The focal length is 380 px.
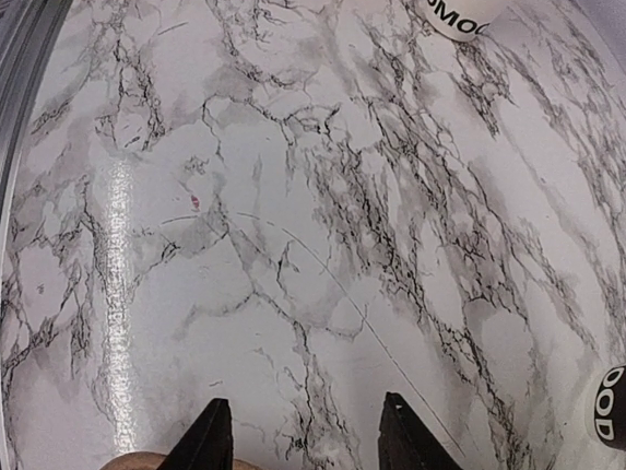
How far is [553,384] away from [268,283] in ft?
0.703

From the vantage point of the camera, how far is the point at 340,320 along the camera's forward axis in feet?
0.716

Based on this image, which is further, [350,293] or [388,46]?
[388,46]

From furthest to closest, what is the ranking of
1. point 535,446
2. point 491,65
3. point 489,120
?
point 491,65, point 489,120, point 535,446

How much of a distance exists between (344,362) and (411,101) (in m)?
0.204

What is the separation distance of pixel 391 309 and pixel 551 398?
0.142 metres

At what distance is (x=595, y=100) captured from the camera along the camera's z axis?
33.3 centimetres

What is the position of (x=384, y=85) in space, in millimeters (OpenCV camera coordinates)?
(58, -120, 284)

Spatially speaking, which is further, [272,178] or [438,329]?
[272,178]

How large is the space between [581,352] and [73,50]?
496mm

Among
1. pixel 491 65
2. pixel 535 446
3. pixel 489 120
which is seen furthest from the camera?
pixel 491 65

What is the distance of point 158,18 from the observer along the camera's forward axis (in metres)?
0.287

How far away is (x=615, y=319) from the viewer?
242 millimetres

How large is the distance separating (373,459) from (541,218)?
21.7cm

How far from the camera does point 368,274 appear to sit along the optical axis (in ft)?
0.754

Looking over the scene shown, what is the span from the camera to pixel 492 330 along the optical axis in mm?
227

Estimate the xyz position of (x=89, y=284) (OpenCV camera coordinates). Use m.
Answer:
(-0.139, 0.032, 0.204)

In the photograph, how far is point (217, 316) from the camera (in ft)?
0.689

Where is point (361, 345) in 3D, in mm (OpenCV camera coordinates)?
(28, 65, 215)

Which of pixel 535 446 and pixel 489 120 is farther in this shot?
pixel 489 120

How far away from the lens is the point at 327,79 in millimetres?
279

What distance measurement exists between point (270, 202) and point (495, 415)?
20.4 cm

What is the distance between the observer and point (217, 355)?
20.3 centimetres
